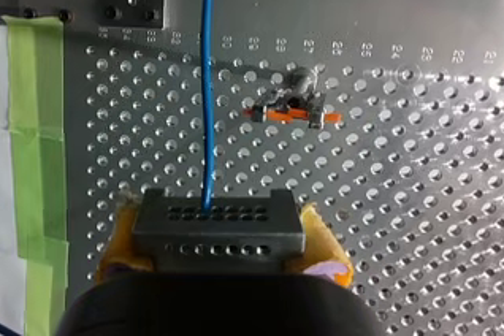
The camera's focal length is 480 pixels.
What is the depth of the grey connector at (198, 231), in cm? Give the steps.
Physical span ≈ 4.4 cm
Edge pixels: (133, 231), (303, 231)
Span in the image = 303 - 133 = 170 px
Depth = focal length × physical span / span in the image = 480 × 4.4 / 170 = 12.4 cm
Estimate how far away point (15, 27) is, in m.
0.39
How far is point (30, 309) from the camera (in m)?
0.46
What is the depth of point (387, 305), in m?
0.38
